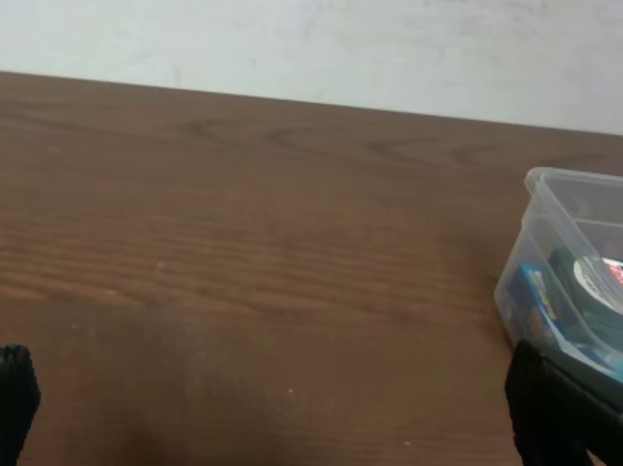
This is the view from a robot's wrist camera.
Measured sideways from the fingers, the position of the container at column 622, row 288 is 169 millimetres to the right.
The approach-axis offset between the TCP and the container is 116 millimetres.
